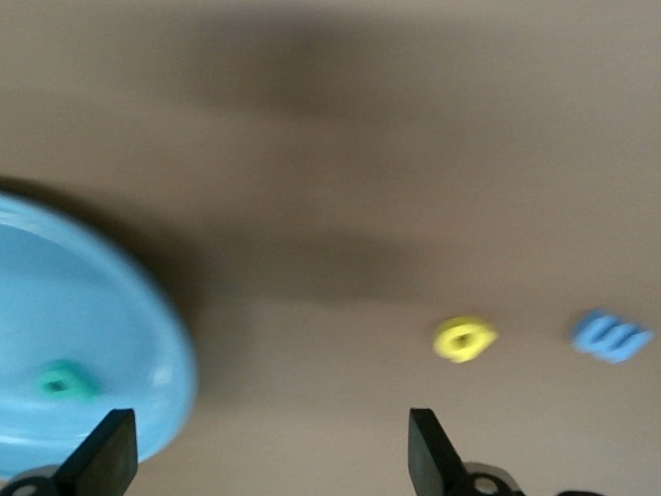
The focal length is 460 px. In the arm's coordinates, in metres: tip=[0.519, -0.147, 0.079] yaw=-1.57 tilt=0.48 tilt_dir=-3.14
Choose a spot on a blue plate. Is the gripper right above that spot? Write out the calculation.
Blue plate: at (45, 333)
Spot straight below the gripper: (281, 275)
Gap right in the image ≈ -0.129 m
Gap up in the image ≈ -0.032 m
Image right, in the arm's axes = (cos(yaw), sin(yaw)) = (cos(-1.57), sin(-1.57)) = (0.001, -1.000)
Image up, in the arm's axes = (-sin(yaw), cos(yaw)) = (1.000, 0.001)
Move = gap right × image right + gap up × image up = -0.129 × (0.001, -1.000) + (-0.032) × (1.000, 0.001) = (-0.032, 0.129) m
Goal = tip + move = (0.519, -0.147) + (-0.032, 0.129) = (0.487, -0.018) m
Distance to move = √((-0.032)² + 0.129²) = 0.133 m
Lined up (within 0.02 m)? 0.133 ≥ 0.02, so no
